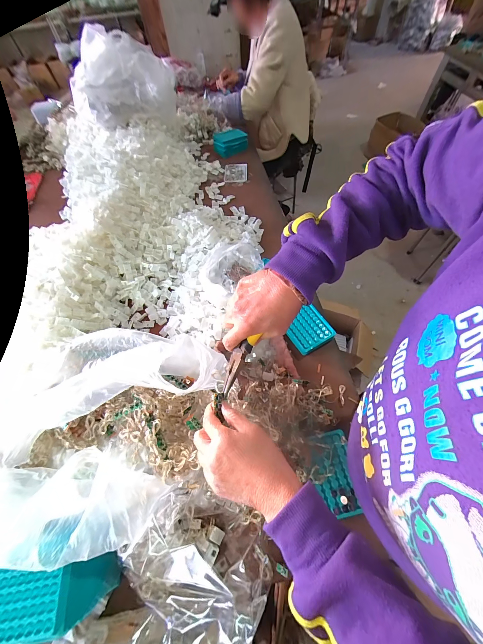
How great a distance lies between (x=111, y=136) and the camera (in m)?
0.975

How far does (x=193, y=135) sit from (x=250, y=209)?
1.804ft

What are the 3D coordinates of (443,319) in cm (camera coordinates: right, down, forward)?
(17.1, -0.2, 21.0)

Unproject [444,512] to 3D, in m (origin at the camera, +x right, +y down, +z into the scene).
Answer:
(0.138, 0.128, 0.168)

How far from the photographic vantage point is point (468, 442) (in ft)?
0.537

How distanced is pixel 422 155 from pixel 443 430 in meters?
0.268

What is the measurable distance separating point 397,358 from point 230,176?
1.015m

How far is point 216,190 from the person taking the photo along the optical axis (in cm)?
97.5

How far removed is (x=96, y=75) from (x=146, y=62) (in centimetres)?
19.1

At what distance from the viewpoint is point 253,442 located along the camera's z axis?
26.6cm

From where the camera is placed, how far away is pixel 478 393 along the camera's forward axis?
0.161 m

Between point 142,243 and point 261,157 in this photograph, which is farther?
point 261,157

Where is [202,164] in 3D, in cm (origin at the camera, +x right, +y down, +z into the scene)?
(-16.5, -67.2, 105.8)

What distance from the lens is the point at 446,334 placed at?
0.655 ft

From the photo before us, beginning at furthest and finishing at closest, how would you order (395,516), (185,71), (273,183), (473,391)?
(273,183), (185,71), (395,516), (473,391)

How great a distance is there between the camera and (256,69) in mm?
1103

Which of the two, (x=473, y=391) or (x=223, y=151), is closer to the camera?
(x=473, y=391)

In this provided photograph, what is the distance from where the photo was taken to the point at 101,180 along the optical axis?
2.843 ft

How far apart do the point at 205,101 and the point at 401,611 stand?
153.4 cm

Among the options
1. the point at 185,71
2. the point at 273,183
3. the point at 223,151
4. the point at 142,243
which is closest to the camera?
the point at 142,243

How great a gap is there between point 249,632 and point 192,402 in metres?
0.304

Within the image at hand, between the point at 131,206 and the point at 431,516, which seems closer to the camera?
the point at 431,516

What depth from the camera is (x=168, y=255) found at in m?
0.787
